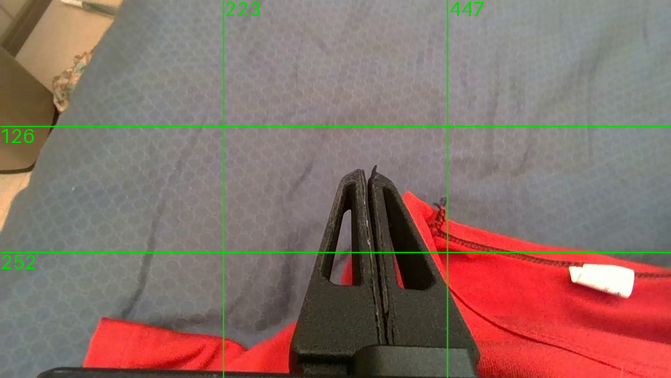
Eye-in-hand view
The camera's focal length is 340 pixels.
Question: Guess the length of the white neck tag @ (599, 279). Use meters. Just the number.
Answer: 0.033

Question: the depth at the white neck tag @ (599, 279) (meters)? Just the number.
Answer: 0.169

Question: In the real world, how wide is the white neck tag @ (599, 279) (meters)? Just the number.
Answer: 0.013

